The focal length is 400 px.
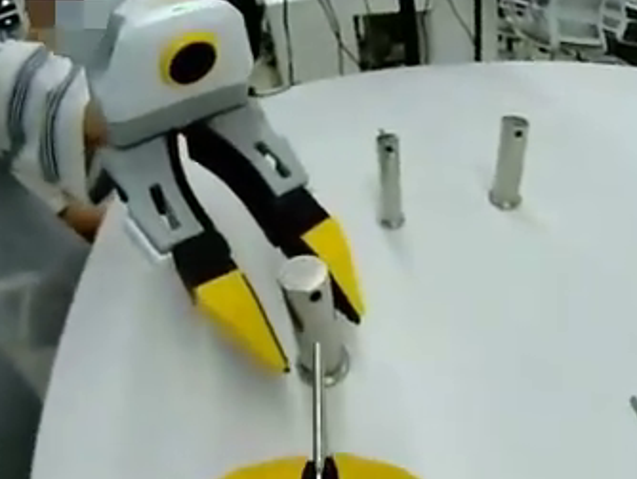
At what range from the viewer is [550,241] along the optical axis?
9.37 inches

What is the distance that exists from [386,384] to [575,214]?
19.5cm

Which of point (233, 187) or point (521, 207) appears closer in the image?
point (233, 187)

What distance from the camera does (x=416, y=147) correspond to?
352 millimetres

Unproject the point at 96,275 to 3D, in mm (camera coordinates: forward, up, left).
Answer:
(276, -25, 170)

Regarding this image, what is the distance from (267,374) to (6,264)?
0.218 m

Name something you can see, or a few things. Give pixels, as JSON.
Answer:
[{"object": "short gap away", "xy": [313, 405]}]

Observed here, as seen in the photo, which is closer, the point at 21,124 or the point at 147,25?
the point at 147,25

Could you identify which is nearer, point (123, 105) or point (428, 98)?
point (123, 105)

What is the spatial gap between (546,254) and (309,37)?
1872 millimetres

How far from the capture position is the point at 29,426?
0.193 m

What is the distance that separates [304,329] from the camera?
160 mm

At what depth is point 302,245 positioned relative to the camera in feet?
0.600

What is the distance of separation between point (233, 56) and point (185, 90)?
27mm

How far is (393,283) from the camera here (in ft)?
0.752

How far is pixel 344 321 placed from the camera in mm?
213

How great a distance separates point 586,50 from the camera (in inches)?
71.89

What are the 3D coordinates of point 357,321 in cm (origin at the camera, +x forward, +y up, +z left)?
(18.3, -3.8, -1.8)
